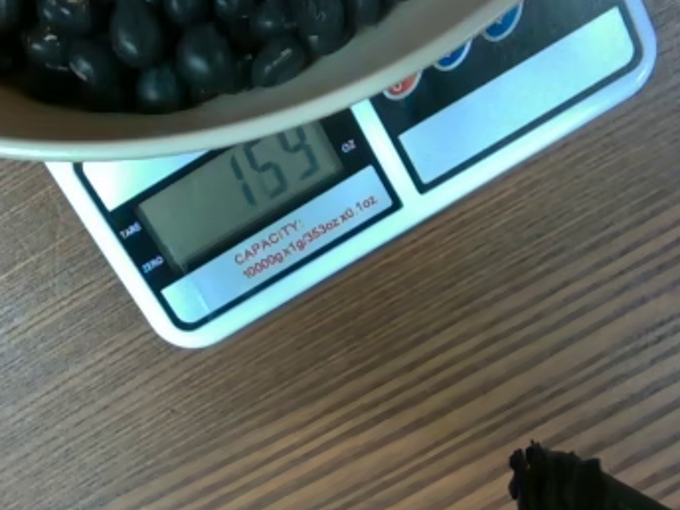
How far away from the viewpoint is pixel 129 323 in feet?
0.592

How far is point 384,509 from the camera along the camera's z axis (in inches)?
7.86

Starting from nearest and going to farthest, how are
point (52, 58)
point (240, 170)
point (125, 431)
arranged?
point (52, 58) → point (240, 170) → point (125, 431)

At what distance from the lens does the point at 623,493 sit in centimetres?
8.5

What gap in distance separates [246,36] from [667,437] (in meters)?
0.174

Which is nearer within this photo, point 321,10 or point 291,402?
point 321,10

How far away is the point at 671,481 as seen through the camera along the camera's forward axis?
21.4cm

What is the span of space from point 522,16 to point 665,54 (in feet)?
0.176

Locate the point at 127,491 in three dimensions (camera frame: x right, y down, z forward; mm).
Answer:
(-64, 71, 186)

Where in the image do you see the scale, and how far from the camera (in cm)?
(501,103), 17.3 cm

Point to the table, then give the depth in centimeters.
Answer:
(629, 370), 20.8 centimeters

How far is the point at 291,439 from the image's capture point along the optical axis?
0.192m

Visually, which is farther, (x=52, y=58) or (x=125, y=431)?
(x=125, y=431)

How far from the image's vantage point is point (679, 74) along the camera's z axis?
20.0 cm

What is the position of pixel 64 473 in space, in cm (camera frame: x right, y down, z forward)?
(-8.3, 6.6, 18.2)

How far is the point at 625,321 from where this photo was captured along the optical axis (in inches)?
8.10

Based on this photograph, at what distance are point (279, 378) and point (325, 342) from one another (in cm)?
1.7

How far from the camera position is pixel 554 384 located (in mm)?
204

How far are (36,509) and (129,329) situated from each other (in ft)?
0.207
